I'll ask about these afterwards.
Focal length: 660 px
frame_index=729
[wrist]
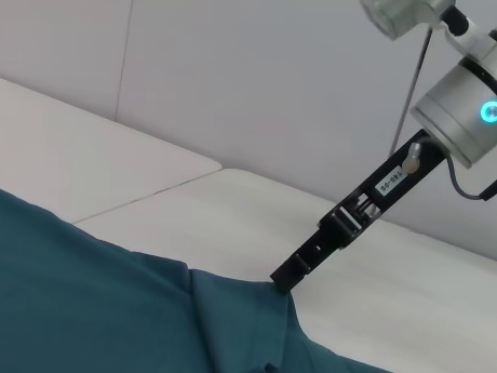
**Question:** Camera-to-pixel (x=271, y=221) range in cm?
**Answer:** 70 centimetres

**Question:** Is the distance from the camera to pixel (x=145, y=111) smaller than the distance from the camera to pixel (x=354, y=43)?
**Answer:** no

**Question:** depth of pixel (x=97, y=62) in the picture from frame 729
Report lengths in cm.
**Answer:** 94 centimetres

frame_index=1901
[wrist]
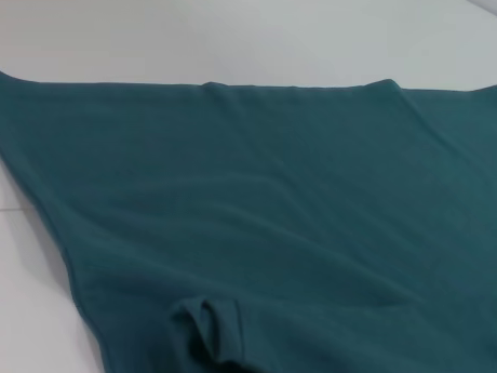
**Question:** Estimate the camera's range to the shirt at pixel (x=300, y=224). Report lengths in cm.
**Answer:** 40 centimetres

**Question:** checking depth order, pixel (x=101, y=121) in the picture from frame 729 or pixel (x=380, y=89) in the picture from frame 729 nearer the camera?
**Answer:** pixel (x=380, y=89) in the picture from frame 729

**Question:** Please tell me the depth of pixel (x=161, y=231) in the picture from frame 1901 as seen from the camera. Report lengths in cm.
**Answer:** 36 centimetres

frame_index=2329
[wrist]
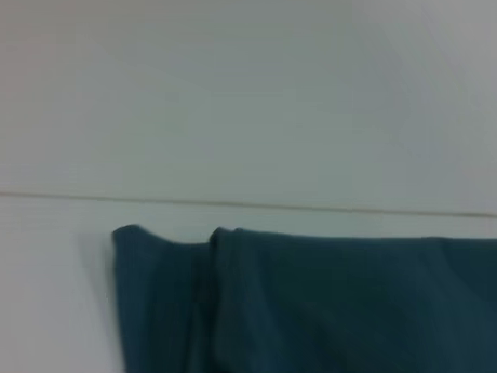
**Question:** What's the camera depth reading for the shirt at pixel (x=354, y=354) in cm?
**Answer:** 28 centimetres

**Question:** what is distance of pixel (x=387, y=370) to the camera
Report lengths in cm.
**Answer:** 28 centimetres

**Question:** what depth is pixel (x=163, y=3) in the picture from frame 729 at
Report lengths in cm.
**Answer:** 88 centimetres

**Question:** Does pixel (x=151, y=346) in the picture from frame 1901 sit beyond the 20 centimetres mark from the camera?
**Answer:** yes

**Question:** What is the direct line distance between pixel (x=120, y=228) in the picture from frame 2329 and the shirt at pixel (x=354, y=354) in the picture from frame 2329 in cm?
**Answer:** 11 centimetres

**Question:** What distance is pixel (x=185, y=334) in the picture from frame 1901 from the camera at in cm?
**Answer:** 29 centimetres

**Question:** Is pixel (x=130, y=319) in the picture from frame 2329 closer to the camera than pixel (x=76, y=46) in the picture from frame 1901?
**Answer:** yes

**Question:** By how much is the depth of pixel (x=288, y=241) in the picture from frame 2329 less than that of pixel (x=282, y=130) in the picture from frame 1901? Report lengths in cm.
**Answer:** 19 centimetres

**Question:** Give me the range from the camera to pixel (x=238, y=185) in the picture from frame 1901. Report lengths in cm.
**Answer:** 42 centimetres

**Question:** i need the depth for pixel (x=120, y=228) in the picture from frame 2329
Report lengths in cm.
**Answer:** 29 centimetres

